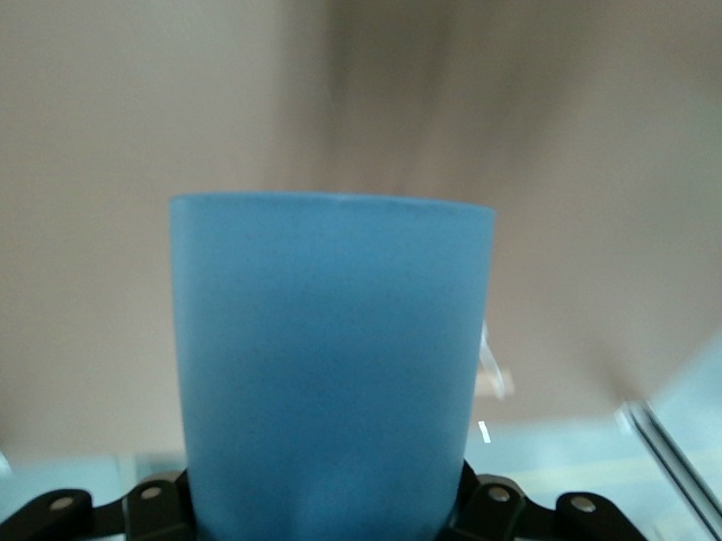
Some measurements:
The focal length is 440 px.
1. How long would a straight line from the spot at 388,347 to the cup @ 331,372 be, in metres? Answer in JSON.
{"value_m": 0.017}
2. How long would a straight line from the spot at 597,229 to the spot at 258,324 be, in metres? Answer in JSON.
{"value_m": 0.509}
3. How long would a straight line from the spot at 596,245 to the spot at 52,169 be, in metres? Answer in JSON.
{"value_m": 0.574}
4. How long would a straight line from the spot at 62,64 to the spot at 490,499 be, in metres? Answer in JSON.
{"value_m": 0.393}
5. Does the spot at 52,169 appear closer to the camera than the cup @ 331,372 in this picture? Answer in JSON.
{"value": false}
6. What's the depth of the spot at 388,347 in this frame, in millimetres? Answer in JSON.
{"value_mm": 117}
